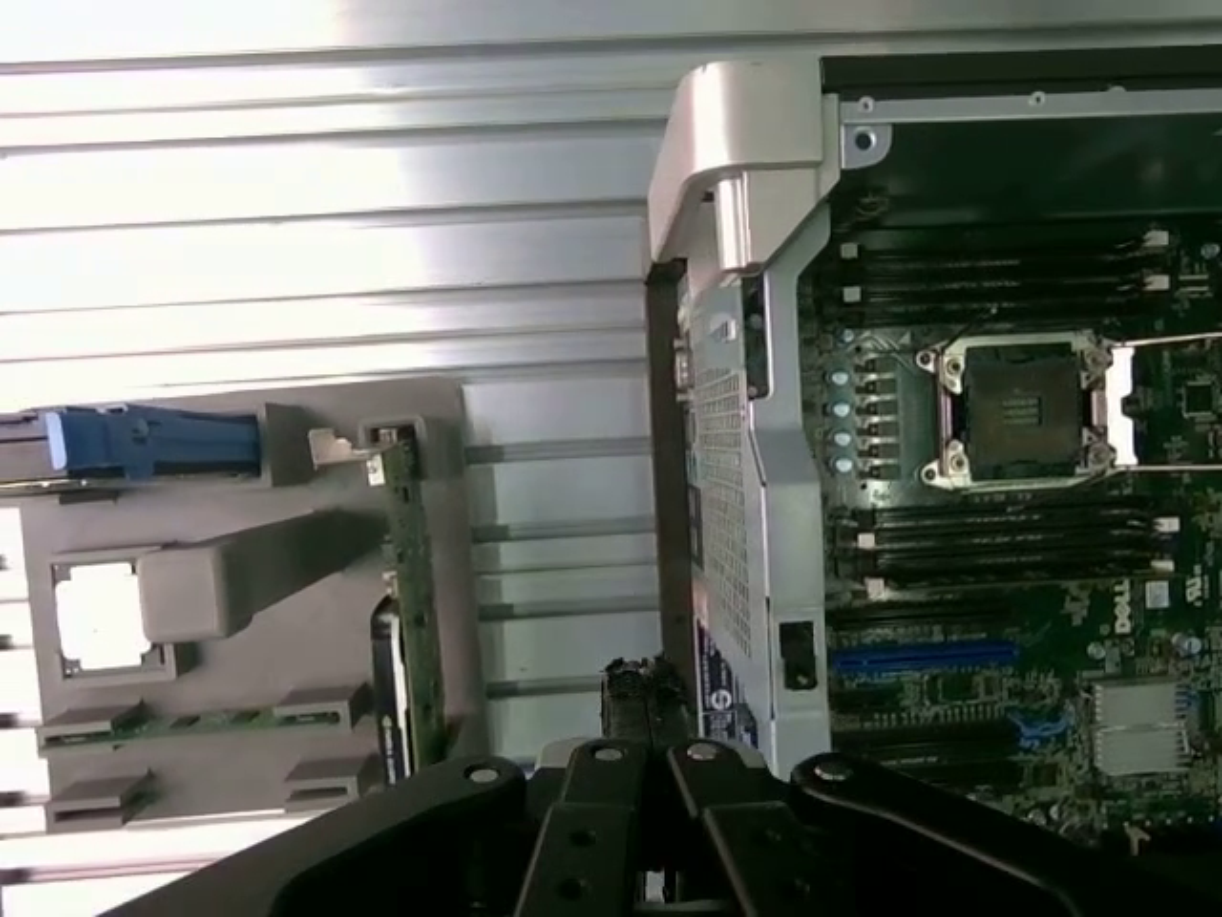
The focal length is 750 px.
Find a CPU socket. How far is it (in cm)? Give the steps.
Pixel: (1020, 396)
Opposite edges: (937, 415), (1107, 408)
Size in pixels = sqrt((1107 - 937)^2 + (415 - 408)^2) = 170 px
True size: about 8.4 cm
Distance from the camera = focal length * true size / size in pixels = 750 * 8.4 / 170 = 37.1 cm
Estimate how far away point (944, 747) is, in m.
0.370
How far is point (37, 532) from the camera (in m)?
0.363
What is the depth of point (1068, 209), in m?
0.348
